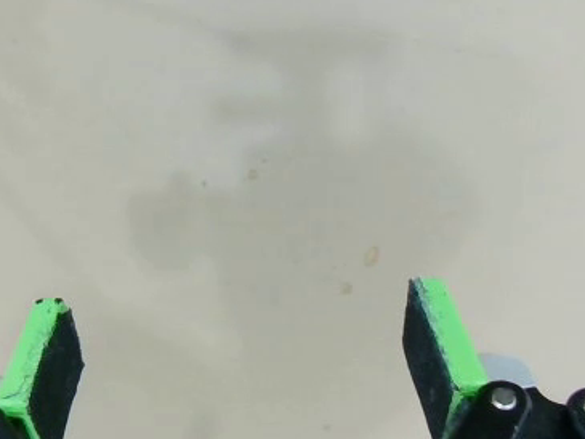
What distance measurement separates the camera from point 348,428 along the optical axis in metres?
0.34

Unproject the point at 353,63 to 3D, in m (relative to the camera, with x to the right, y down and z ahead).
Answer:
(0.032, -0.079, 0.288)

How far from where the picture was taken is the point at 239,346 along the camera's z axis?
0.32m

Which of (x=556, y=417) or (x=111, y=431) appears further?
(x=111, y=431)

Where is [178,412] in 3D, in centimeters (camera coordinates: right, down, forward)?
(-6.5, 11.5, 32.7)

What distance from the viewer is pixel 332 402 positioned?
13.03 inches

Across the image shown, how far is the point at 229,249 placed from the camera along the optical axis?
30.6 cm

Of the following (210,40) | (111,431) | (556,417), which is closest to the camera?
(556,417)

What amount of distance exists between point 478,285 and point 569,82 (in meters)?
0.13

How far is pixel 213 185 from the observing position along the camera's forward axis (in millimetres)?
298

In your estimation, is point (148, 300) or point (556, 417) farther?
point (148, 300)

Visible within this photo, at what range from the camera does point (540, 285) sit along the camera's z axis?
0.32 m

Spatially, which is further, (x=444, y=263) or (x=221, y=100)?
(x=444, y=263)

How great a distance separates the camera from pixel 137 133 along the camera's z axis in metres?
0.29

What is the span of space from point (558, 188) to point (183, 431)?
260 millimetres

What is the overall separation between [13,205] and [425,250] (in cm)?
22.7

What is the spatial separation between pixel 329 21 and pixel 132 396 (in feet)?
0.78

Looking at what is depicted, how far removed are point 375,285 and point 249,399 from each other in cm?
9.8

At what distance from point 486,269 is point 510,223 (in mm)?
29

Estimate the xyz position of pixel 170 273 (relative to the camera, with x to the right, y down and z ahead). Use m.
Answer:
(-0.065, 0.029, 0.307)

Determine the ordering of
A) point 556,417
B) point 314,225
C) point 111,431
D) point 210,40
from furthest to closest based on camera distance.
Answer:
1. point 111,431
2. point 314,225
3. point 210,40
4. point 556,417

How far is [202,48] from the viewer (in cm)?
28.2

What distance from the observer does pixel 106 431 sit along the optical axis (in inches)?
12.92
